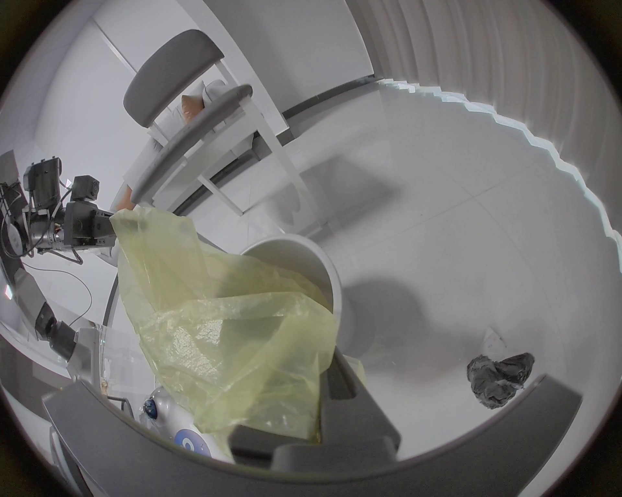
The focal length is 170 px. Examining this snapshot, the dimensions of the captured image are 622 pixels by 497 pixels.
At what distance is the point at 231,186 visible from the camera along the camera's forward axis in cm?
112.6

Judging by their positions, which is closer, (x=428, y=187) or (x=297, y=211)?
(x=428, y=187)

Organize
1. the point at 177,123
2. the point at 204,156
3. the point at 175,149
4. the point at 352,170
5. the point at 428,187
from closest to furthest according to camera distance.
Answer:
the point at 175,149 → the point at 204,156 → the point at 428,187 → the point at 352,170 → the point at 177,123

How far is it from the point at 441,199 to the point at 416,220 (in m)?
0.116

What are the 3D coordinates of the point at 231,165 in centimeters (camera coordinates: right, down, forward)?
(-70.6, -74.3, 132.4)

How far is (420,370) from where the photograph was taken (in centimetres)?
25.4

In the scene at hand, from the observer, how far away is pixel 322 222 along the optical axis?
0.543m

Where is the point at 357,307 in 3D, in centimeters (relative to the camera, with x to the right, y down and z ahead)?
(11.4, 14.0, 38.0)

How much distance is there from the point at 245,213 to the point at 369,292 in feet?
2.311

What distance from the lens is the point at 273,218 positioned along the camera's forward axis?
2.269 feet

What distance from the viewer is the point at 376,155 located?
61.9 cm

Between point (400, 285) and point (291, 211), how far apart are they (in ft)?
1.567

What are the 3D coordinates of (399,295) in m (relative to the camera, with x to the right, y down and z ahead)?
(0.203, 0.107, 0.349)

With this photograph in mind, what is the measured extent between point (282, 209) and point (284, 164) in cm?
33.0

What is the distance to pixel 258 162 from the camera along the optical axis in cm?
114.0

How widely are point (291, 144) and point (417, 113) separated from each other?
823 millimetres

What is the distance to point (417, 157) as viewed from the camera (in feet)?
1.715

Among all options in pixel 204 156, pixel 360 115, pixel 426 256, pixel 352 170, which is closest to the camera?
pixel 204 156

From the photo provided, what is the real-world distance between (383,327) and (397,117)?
104.1 cm

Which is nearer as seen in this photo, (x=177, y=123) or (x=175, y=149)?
(x=175, y=149)

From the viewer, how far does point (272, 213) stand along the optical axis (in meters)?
0.711

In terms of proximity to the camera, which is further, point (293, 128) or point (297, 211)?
point (293, 128)

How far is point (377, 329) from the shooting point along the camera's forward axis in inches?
13.23
